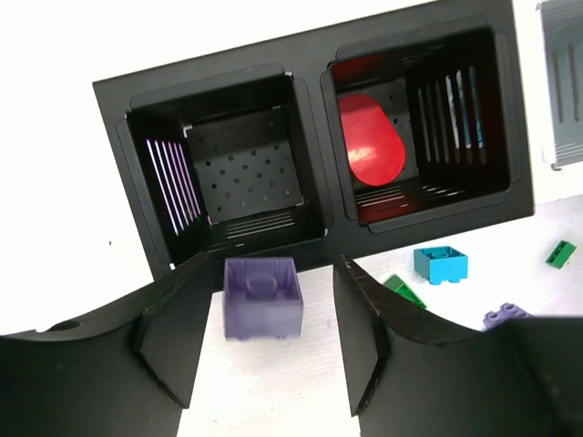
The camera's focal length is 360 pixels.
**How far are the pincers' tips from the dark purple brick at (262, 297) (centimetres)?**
1.5

